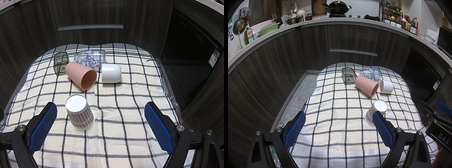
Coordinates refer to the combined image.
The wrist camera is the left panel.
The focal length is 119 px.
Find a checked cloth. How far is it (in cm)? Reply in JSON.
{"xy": [117, 130], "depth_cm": 29.3}
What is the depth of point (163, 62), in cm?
105.1
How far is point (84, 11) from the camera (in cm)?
88.6
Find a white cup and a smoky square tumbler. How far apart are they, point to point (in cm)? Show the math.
White cup: at (111, 73), depth ≈ 38.6 cm
Smoky square tumbler: at (61, 63), depth ≈ 44.0 cm
Offset across the image ≈ 19.0 cm
Depth offset = 44.0 − 38.6 = 5.4 cm
Straight-line distance = √(offset across the image² + depth offset²) = √(19.0² + 5.4²) = 19.8 cm
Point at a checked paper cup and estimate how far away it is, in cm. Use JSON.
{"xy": [79, 112], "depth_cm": 25.1}
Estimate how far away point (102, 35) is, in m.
1.030
